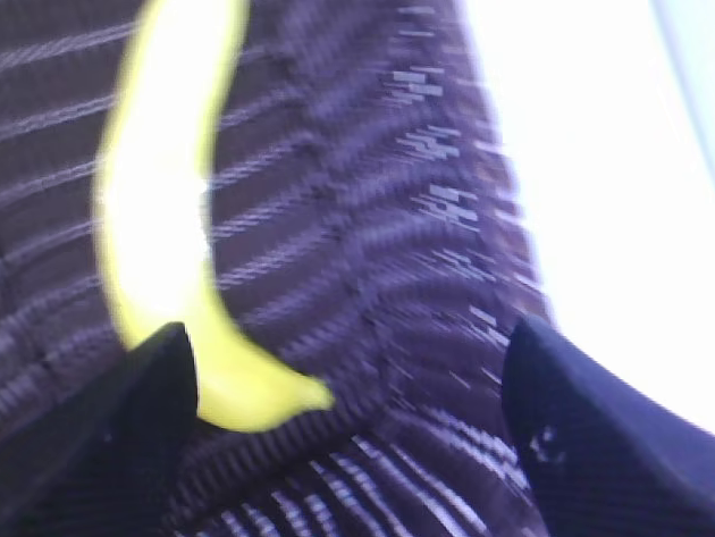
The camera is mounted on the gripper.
foreground pick, the spot at pixel <93, 388> vs the spot at pixel <57, 515>:
The spot at pixel <57, 515>.
the spot at pixel <107, 450> distance to camera:
81mm.
d(the spot at pixel <107, 450>, the spot at pixel <93, 388>):
14mm.
